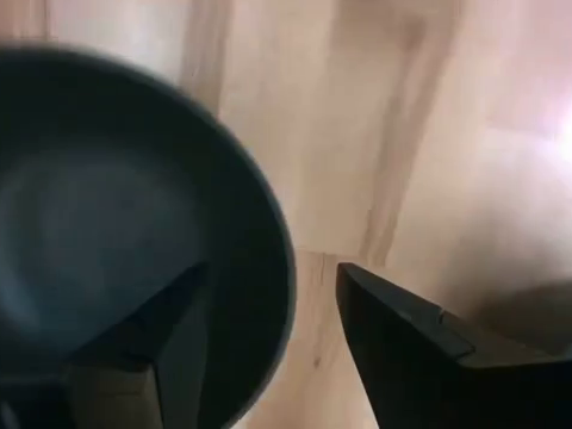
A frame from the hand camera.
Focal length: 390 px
If you measured straight from the surface at (532, 67) to the surface at (43, 300) with a ruler, what would you get?
=> 0.26 m.
If you measured straight from the surface at (408, 63) to the surface at (516, 287) with a ruler, what would you get?
=> 0.14 m.
If you measured straight from the surface at (402, 198) to the surface at (569, 347) with a ruler, what would you get?
=> 0.15 m.
Can you tell me which is farther away, the surface at (43, 300) or the surface at (516, 287)?
=> The surface at (516, 287).
